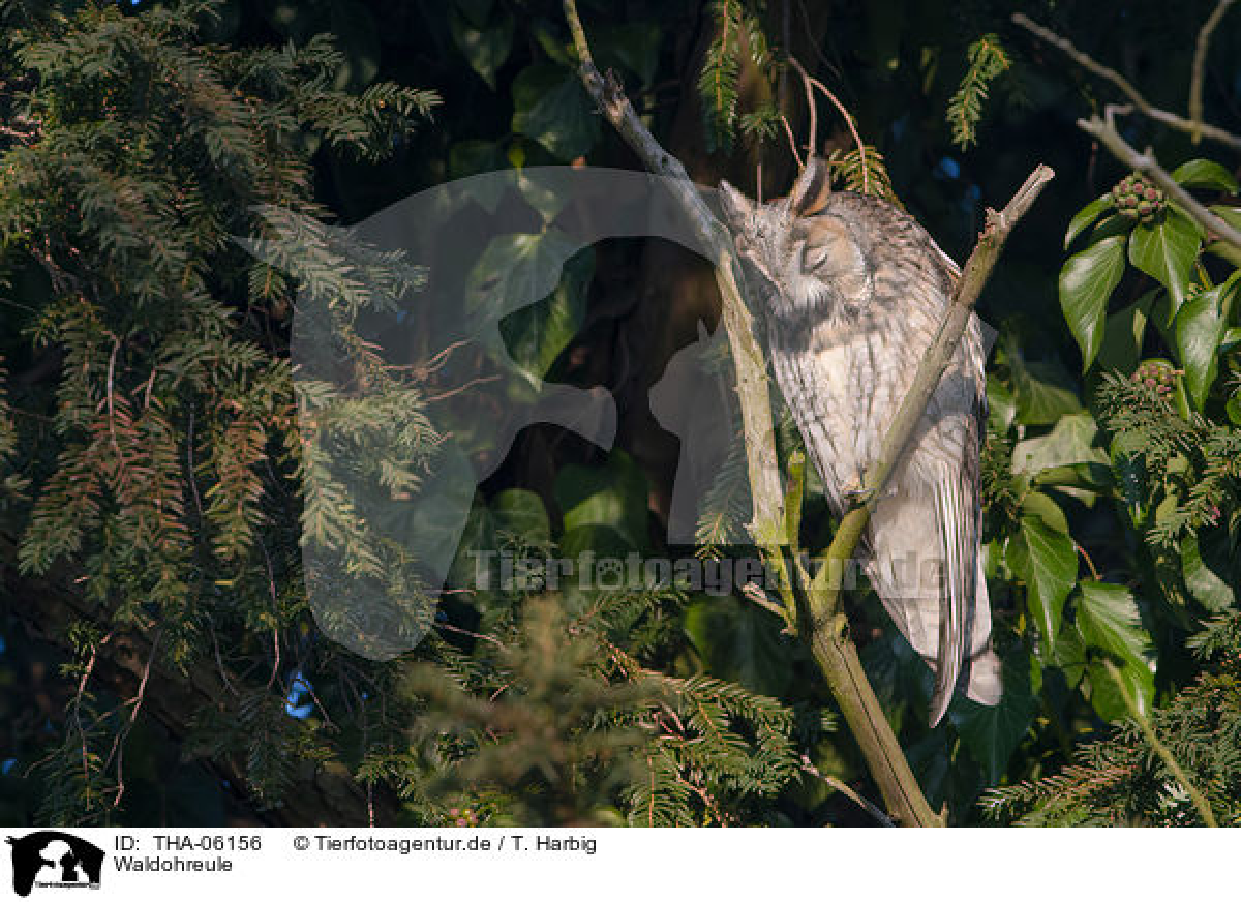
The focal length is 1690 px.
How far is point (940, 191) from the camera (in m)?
1.479
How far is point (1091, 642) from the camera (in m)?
1.201
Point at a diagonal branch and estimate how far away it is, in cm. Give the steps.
Position in the image: (923, 385)
Edge pixels: (811, 613), (1039, 166)
Span in pixels = √((1039 - 811)² + (613 - 166)²) = 502 px
Physical span ≈ 31.0 cm
Depth = focal length × physical span / span in pixels = 1690 × 31.0 / 502 = 104.4 cm
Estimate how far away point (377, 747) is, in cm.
110.3
